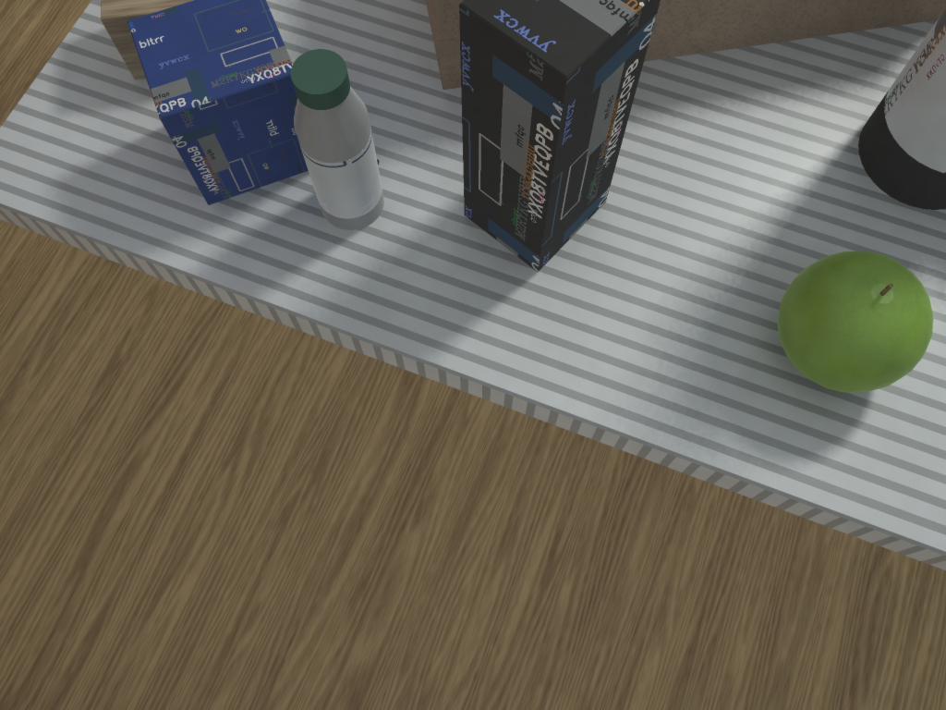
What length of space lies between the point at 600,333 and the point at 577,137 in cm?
14.1

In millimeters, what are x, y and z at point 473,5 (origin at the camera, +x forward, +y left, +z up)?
(385, 0, 161)

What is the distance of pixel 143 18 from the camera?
0.503 m

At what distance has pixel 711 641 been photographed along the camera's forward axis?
1237 mm

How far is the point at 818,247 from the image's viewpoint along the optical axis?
55.2 cm

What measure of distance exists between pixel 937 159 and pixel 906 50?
140mm

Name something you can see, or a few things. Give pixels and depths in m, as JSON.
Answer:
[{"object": "box", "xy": [223, 92], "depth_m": 0.483}]

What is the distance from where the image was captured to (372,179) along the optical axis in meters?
0.522

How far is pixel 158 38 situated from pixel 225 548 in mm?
949

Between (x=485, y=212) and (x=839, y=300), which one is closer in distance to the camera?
(x=839, y=300)

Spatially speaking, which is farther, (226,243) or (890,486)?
(226,243)

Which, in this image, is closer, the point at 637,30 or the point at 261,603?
the point at 637,30

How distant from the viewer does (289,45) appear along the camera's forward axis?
2.016ft

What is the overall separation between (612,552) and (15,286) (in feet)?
3.649

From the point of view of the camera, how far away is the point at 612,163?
516mm

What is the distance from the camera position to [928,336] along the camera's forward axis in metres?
0.465

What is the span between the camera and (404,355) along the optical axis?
0.526 meters

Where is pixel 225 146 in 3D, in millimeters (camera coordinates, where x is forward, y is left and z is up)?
(520, 154, 130)
